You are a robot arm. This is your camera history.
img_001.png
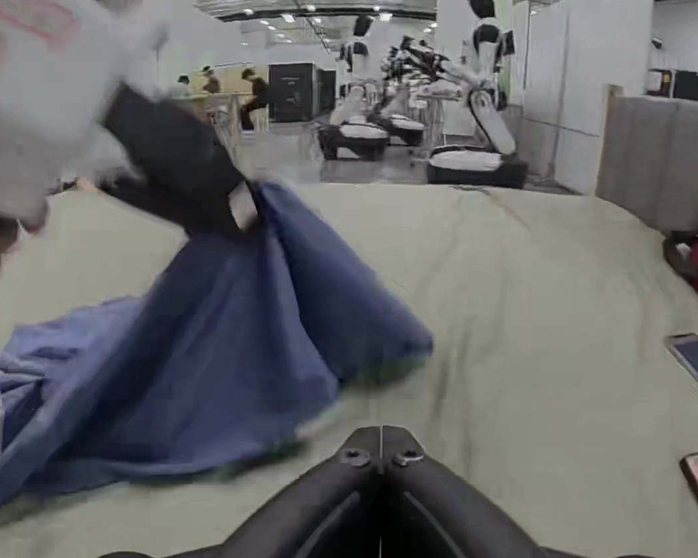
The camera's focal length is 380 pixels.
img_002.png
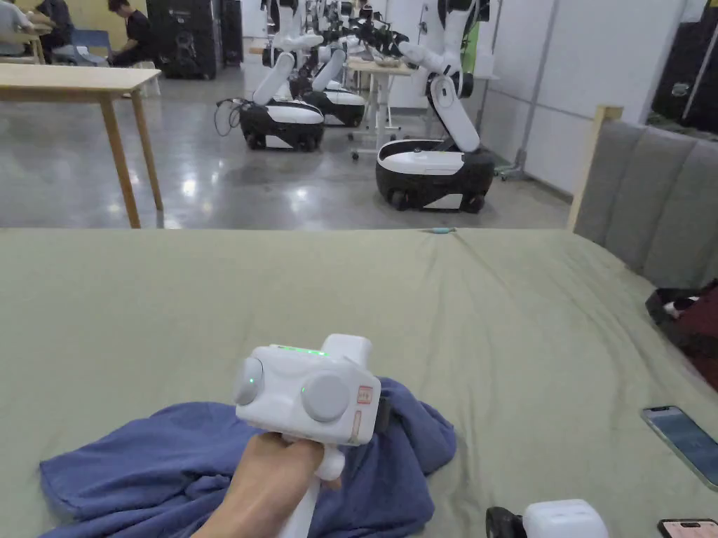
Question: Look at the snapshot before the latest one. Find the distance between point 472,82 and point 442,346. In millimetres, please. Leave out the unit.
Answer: 2190

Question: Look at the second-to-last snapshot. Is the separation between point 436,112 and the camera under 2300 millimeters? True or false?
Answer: false

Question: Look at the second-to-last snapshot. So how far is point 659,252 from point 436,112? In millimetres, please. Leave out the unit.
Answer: 3536

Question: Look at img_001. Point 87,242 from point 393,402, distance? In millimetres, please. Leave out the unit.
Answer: 709

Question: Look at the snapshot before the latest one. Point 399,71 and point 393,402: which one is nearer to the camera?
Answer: point 393,402

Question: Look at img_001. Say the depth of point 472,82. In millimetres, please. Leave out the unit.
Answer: 2034

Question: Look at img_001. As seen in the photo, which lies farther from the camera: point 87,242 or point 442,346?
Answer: point 87,242

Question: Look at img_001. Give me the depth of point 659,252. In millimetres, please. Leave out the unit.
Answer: 601

